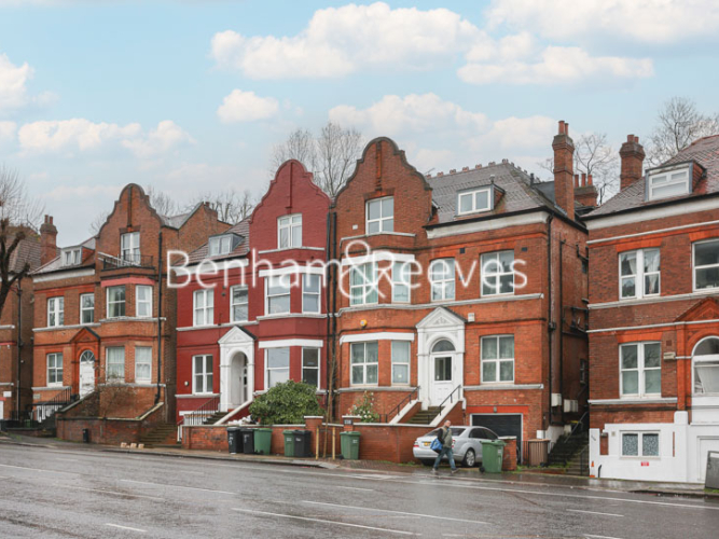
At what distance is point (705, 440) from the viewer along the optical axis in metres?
26.6

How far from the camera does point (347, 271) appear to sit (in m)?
35.8

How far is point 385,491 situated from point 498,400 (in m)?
12.8

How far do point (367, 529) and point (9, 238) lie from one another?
44857mm

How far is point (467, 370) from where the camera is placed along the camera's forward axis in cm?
3269

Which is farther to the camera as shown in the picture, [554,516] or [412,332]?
[412,332]

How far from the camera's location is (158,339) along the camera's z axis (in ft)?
139

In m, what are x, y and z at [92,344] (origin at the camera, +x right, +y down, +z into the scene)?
(-13.62, 3.82, 44.37)

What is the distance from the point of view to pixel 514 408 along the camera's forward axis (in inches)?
1235

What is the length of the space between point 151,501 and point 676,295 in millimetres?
18254

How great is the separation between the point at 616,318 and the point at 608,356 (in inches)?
50.5

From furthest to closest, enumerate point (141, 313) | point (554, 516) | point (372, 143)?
1. point (141, 313)
2. point (372, 143)
3. point (554, 516)

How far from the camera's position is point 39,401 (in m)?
46.0

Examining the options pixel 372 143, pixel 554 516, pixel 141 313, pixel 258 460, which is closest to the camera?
pixel 554 516

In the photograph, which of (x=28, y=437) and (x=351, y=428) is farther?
(x=28, y=437)

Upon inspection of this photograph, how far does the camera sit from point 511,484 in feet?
75.5

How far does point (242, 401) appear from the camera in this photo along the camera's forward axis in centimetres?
4011

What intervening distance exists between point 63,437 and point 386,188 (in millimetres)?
19220

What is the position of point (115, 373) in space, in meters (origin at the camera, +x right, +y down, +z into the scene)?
(-11.62, 4.96, 41.56)

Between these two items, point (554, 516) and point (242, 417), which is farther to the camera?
point (242, 417)

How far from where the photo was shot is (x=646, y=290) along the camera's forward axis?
28855 mm

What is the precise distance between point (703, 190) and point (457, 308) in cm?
986

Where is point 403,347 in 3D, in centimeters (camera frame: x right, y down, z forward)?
(173, 307, 3434)
